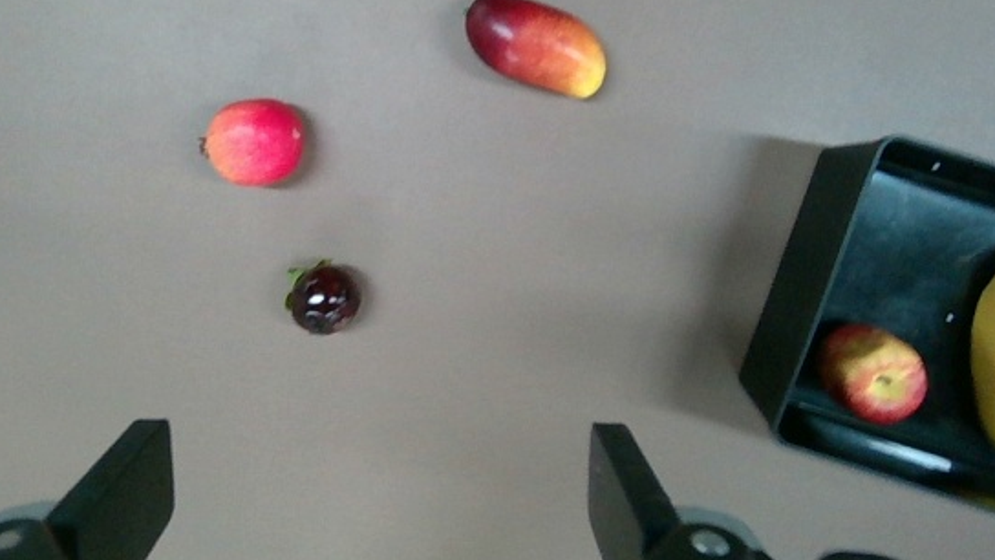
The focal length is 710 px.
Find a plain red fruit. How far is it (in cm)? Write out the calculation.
Pixel: (255, 141)
Opposite edges: (202, 142), (304, 142)
Size in pixels = 304 - 202 = 102 px
Actual size ≈ 8.3 cm
Distance = focal length · actual size / size in pixels = 710 · 8.3 / 102 = 57.8 cm
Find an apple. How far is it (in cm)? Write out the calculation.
Pixel: (867, 366)
Opposite edges: (849, 408), (895, 336)
Size in pixels = √((895 - 849)² + (408 - 336)²) = 85 px
Actual size ≈ 6.7 cm
Distance = focal length · actual size / size in pixels = 710 · 6.7 / 85 = 56.0 cm
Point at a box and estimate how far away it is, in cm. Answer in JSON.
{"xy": [897, 238], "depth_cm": 59.8}
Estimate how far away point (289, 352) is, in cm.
65.4
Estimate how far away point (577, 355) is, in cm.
63.1
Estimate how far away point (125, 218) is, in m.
0.655
